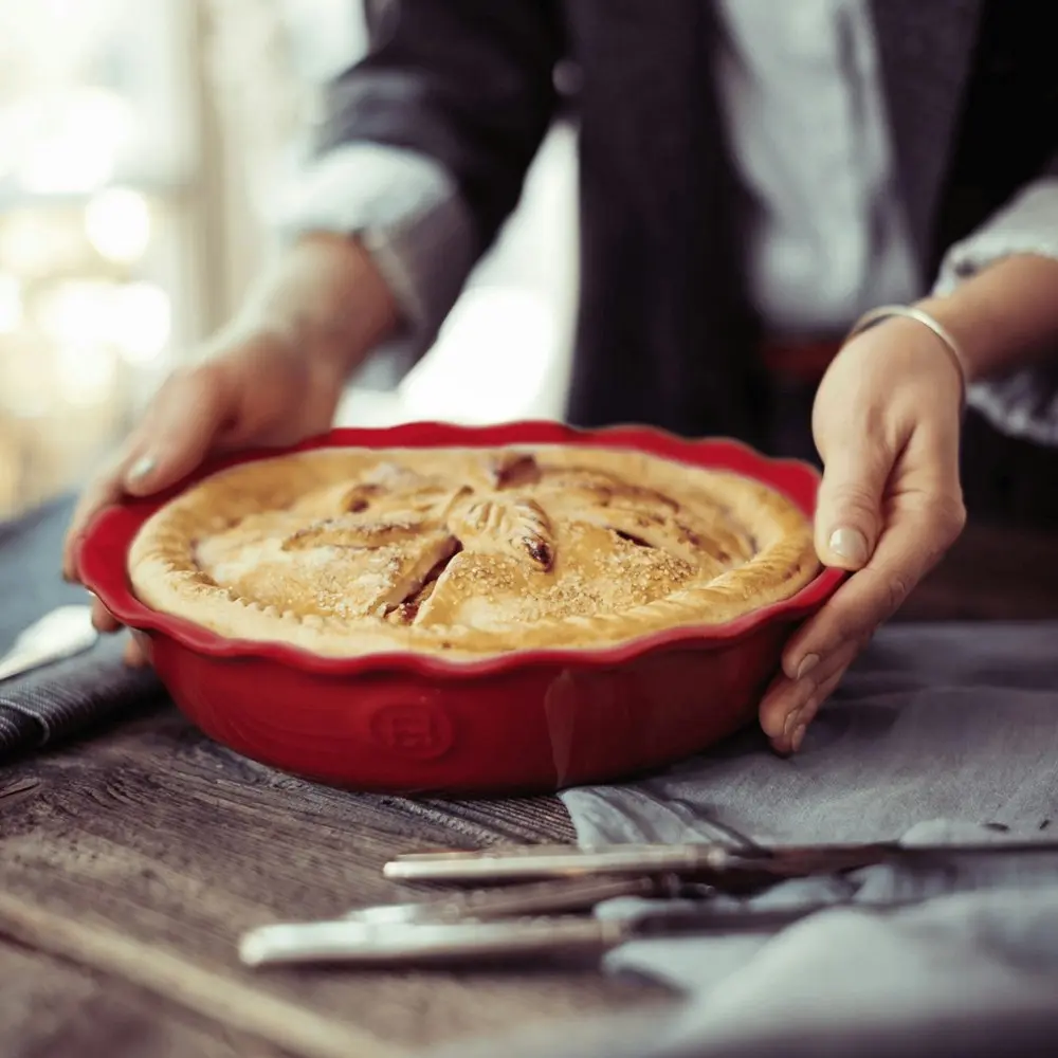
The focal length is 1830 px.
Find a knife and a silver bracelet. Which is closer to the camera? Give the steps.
Knife: at (504, 938), depth ≈ 53.2 cm
Silver bracelet: at (926, 323), depth ≈ 75.6 cm
Depths: 53.2 < 75.6
Closer: knife
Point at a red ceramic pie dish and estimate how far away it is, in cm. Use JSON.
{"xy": [470, 697], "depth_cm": 59.8}
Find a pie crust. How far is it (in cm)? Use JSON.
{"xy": [467, 551], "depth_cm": 67.2}
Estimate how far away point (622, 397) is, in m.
1.090
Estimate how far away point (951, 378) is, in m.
0.742
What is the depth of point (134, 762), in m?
0.662
